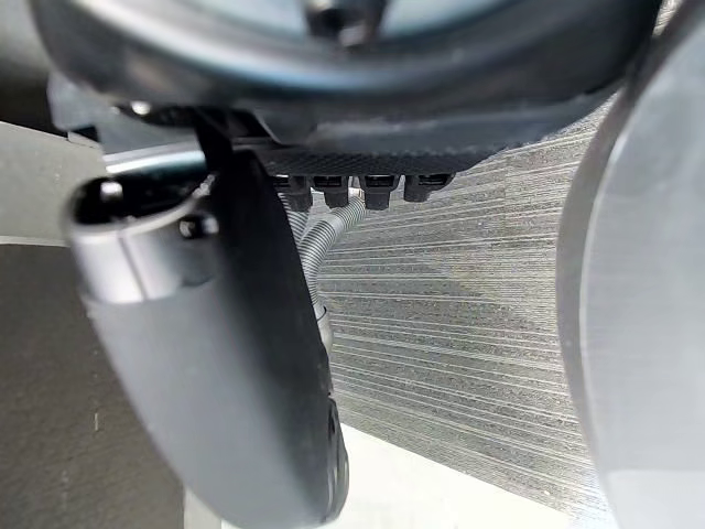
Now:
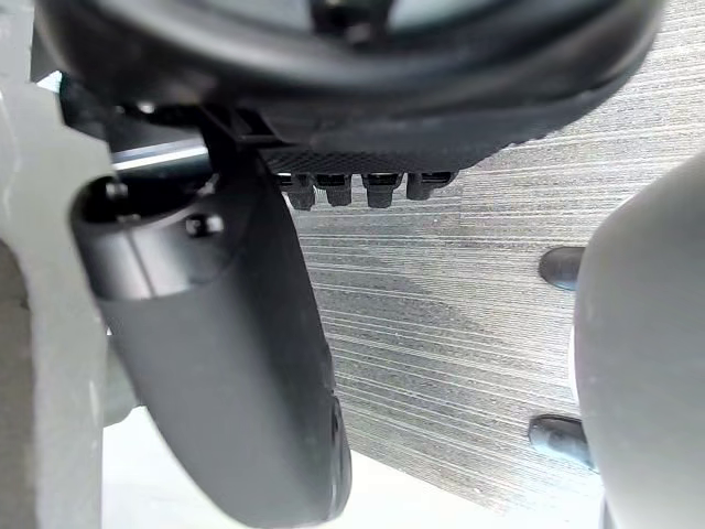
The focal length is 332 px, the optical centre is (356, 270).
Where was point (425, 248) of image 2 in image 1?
[472, 251]
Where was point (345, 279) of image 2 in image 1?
[396, 287]
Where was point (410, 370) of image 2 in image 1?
[467, 373]
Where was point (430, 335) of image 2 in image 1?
[484, 337]
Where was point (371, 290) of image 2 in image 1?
[422, 296]
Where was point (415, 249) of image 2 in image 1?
[462, 253]
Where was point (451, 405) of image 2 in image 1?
[512, 406]
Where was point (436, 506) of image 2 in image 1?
[505, 509]
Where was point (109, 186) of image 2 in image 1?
on the gripper
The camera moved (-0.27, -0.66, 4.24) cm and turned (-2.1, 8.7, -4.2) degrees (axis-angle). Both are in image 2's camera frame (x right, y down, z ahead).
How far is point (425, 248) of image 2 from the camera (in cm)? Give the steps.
Same point in image 1: (472, 251)
Lens distortion: small
With the camera's turn undone = (472, 251) rotated by (2.1, -8.7, 4.2) degrees = (420, 246)
Disparity in x = 420 - 425 = -5 px, too small to triangulate
Estimated depth ≈ 66.7 cm
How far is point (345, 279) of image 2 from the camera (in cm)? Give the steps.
Same point in image 1: (396, 287)
Lens distortion: small
With the camera's turn undone = (396, 287) rotated by (2.1, -8.7, 4.2) degrees = (345, 276)
Disparity in y = 276 - 279 = -3 px, too small to triangulate
Estimated depth ≈ 75.9 cm
